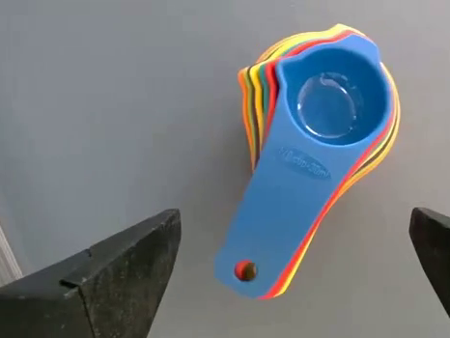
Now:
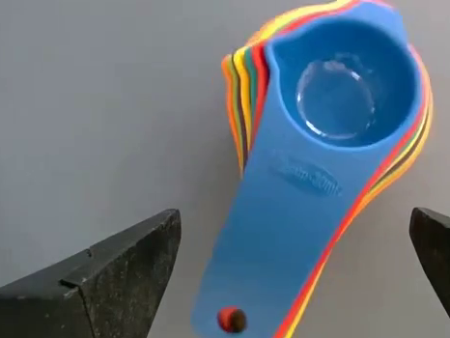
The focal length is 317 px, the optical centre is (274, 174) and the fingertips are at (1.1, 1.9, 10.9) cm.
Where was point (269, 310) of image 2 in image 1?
[273, 261]
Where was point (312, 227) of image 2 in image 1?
[306, 203]
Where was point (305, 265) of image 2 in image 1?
[300, 230]
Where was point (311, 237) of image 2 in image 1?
[305, 209]
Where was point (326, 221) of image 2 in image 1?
[317, 198]
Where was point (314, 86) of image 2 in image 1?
[311, 97]
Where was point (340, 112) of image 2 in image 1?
[331, 118]
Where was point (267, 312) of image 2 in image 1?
[272, 263]
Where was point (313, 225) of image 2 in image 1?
[307, 201]
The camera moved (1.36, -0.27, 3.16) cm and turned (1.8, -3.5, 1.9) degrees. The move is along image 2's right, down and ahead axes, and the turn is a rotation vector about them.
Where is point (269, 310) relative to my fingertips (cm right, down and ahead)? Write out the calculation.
In image 1: (273, 261)
Lens distortion: small
With the camera's turn undone = (273, 261) rotated by (-1.8, 3.5, -1.9) degrees = (296, 272)
Parallax in y = 272 - 310 = -38 px
Pixels from centre = 272 - 174 = 98 px
Depth = (focal length * move down - pixels from centre * move ahead) / parallax = (317 * (-0.27) - 98 * 3.16) / (-38) = (-85.59 - 309.68) / (-38) = -395.27 / (-38) = 10.4 cm
Right of the camera = (x - centre x) * depth / focal length = (269 - 274) * 10.4 / 317 = -0.2 cm
Down from the camera = (y - centre y) * depth / focal length = (310 - 174) * 10.4 / 317 = 4.5 cm
Offset = (right, down, depth) - fingertips = (-0.2, 4.5, 10.4) - (1.1, 1.9, 10.9) = (-1.3, 2.6, -0.5) cm
Is that point where the fingertips would close? no
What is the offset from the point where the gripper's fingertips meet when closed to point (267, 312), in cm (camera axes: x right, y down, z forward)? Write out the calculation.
In image 1: (272, 263)
Lens distortion: small
With the camera's turn undone = (272, 263) rotated by (-1.8, 3.5, -1.9) degrees = (295, 274)
Parallax in y = 274 - 312 = -38 px
Pixels from centre = 274 - 174 = 100 px
Depth = (focal length * move down - pixels from centre * move ahead) / parallax = (317 * (-0.27) - 100 * 3.16) / (-38) = (-85.59 - 316) / (-38) = -401.59 / (-38) = 10.6 cm
Right of the camera = (x - centre x) * depth / focal length = (267 - 274) * 10.6 / 317 = -0.2 cm
Down from the camera = (y - centre y) * depth / focal length = (312 - 174) * 10.6 / 317 = 4.6 cm
Offset = (right, down, depth) - fingertips = (-0.2, 4.6, 10.6) - (1.1, 1.9, 10.9) = (-1.3, 2.7, -0.3) cm
Is that point where the fingertips would close? no
